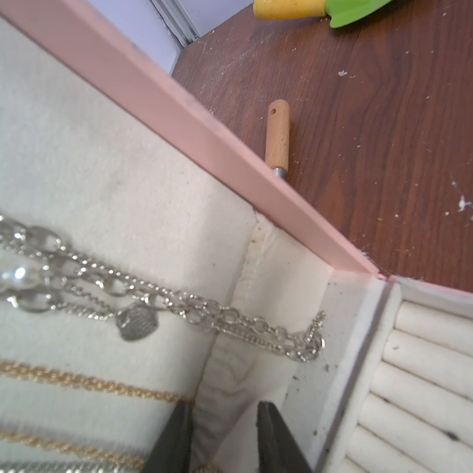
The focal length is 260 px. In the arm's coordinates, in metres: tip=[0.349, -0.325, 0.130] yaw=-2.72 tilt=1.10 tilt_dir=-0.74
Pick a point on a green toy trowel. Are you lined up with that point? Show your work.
Green toy trowel: pixel (339, 13)
Going straight down, the gripper lands at: (237, 404)
Offset right in the image: about 0.082 m
Offset up in the image: about 0.349 m
Image right, in the arm's axes = (cos(yaw), sin(yaw)) = (cos(-2.72), sin(-2.72)) = (-0.912, -0.409)
Image up, in the arm's axes = (-sin(yaw), cos(yaw)) = (0.409, -0.912)
Move = offset right * image right + offset up * image up = 0.082 * (-0.912, -0.409) + 0.349 * (0.409, -0.912) = (0.068, -0.352) m
New position = tip + move = (0.349, -0.325) + (0.068, -0.352) = (0.417, -0.677) m
Distance to move = sqrt(0.068^2 + (-0.352)^2) = 0.359 m
Lined up (within 0.02 m)? 0.359 >= 0.02, so no
